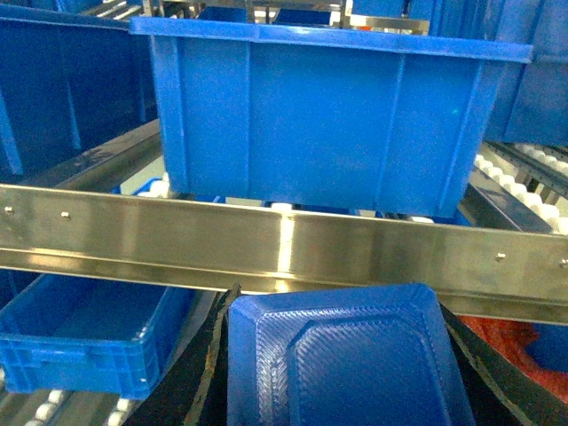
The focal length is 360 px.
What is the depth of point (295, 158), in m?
0.359
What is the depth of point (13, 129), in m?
0.365
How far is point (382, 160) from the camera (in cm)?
35.2
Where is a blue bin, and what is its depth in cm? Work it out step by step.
Location: (350, 357)
Edge pixels: (229, 355), (453, 355)
Size in pixels = 453 - 229 = 224 px
Real size: about 4.3 cm
Depth = focal length * real size / size in pixels = 360 * 4.3 / 224 = 6.9 cm
